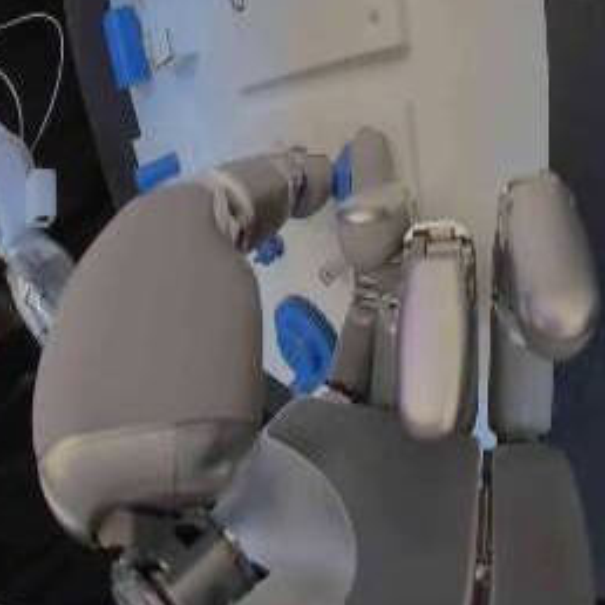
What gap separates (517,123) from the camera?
3.38 inches

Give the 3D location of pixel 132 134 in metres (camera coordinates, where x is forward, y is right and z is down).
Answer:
(0.355, -0.227, -0.166)

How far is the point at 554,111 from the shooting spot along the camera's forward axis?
7.6 cm

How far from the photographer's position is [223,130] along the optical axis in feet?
0.645

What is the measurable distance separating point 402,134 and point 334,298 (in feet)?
0.335

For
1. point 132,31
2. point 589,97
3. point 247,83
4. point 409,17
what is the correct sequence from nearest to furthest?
point 589,97
point 409,17
point 247,83
point 132,31

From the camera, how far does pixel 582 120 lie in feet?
0.233

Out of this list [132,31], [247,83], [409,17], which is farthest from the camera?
[132,31]

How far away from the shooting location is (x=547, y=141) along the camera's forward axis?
82 mm

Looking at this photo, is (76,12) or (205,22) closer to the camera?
(205,22)

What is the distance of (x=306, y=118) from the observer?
0.473 feet

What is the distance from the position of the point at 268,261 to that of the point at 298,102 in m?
0.089

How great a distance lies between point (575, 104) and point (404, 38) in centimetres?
6.4

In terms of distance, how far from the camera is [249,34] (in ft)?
0.448

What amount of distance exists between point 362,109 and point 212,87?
4.67 inches

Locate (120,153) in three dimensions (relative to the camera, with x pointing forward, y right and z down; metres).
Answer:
(0.426, -0.289, -0.175)

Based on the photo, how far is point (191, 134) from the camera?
23.0 centimetres

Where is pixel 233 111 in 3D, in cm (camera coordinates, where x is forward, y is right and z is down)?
(18.2, -4.5, -9.6)

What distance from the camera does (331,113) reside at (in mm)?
133

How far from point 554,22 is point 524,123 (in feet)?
0.098

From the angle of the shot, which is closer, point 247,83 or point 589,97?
point 589,97

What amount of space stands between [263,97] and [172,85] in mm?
120

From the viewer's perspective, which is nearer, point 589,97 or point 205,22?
point 589,97
